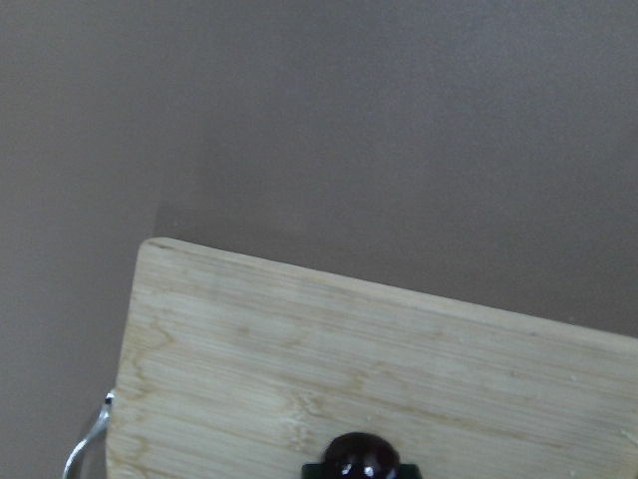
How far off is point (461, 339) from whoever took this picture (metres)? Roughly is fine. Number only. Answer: 0.16
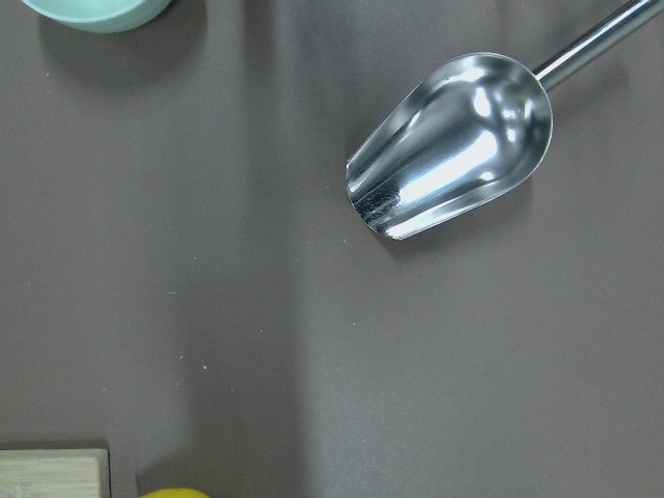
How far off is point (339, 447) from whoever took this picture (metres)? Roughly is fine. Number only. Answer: 0.36
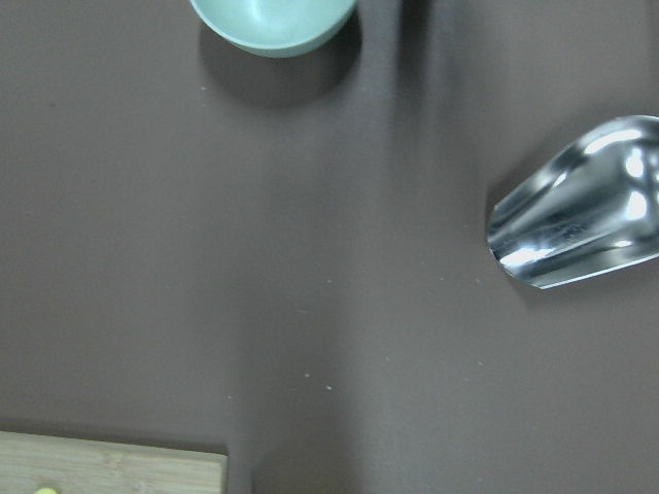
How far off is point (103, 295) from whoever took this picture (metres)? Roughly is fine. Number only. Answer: 0.39
